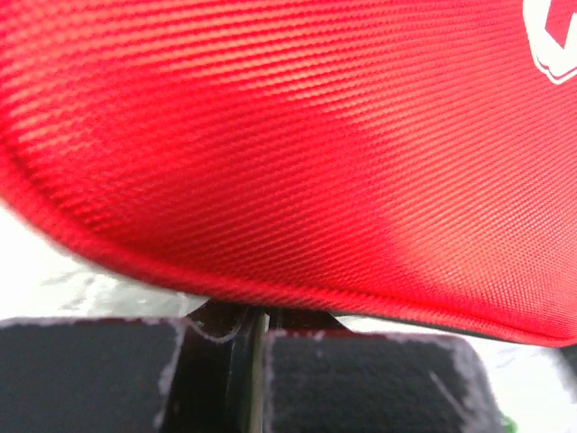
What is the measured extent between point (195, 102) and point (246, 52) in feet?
0.058

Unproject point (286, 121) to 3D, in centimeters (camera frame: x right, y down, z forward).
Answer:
(0.0, -2.4, 8.8)

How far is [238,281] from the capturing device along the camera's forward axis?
9.1 cm

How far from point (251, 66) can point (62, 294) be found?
12.0 cm

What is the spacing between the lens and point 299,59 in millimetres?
89

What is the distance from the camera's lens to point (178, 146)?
8.2cm

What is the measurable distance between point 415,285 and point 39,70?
4.49 inches

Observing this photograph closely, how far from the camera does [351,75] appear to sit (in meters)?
0.094

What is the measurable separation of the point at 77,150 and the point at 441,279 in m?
0.111

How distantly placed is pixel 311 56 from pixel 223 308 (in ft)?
0.221

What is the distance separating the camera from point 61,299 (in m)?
0.141

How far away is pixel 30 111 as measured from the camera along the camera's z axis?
0.243ft

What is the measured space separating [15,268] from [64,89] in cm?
9.1

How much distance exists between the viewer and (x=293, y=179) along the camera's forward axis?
0.090 meters

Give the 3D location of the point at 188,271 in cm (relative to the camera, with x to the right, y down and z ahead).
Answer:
(-2.5, 1.3, 8.8)

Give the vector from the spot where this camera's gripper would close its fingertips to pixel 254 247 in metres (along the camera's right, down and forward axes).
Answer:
(-0.002, -0.010, -0.059)

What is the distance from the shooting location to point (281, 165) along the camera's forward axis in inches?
3.50

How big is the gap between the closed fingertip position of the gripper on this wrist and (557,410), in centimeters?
45.1

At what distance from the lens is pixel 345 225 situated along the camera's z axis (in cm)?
9.7

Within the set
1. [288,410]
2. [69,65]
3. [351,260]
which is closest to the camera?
[288,410]

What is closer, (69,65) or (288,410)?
(288,410)

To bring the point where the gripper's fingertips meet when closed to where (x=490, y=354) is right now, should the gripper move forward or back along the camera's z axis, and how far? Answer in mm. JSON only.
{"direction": "forward", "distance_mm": 162}

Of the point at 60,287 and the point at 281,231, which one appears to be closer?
the point at 281,231

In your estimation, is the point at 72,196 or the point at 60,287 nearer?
the point at 72,196

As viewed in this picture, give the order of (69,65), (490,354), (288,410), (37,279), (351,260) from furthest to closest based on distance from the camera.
(490,354) > (37,279) > (351,260) > (69,65) > (288,410)

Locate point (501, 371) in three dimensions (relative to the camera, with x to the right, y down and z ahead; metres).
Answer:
(0.200, 0.142, 0.325)

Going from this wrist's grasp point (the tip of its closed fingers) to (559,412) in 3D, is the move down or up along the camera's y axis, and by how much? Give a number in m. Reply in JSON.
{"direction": "down", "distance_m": 0.206}
